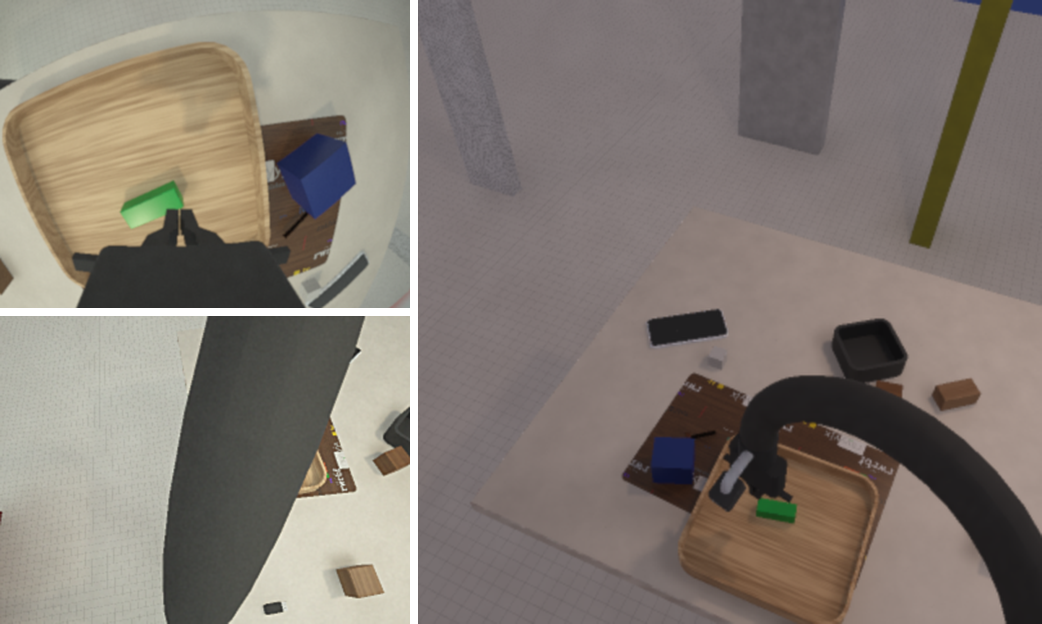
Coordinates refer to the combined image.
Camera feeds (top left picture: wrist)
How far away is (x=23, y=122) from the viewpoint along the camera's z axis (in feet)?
0.561

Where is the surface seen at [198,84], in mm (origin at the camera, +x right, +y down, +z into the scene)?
(-5, -65, 193)

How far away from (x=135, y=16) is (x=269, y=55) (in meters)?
0.986

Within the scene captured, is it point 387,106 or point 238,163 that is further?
point 387,106

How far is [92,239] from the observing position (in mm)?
216

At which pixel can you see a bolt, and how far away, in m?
[295, 225], 0.242 m

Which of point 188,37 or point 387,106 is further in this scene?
point 387,106

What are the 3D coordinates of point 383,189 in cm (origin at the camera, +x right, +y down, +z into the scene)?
(31.3, 5.6, 27.7)

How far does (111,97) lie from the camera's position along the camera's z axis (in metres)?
0.183

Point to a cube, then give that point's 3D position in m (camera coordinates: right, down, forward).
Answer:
[309,290], at (0.182, 0.218, 0.275)

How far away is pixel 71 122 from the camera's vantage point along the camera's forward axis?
0.182 metres

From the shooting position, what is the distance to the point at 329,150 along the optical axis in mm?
187

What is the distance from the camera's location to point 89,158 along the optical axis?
7.62 inches

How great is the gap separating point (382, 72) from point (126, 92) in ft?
1.145

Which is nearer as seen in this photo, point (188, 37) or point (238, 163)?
point (188, 37)

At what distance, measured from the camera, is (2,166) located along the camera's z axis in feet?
0.587

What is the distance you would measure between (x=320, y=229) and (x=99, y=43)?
0.358m

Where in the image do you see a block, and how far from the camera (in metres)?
(152,205), 0.192 metres

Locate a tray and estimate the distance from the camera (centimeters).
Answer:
(142,150), 20.0 centimeters

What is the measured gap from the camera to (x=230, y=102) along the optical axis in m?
0.202

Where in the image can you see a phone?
(339, 281)

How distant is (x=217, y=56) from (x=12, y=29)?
1.427 m
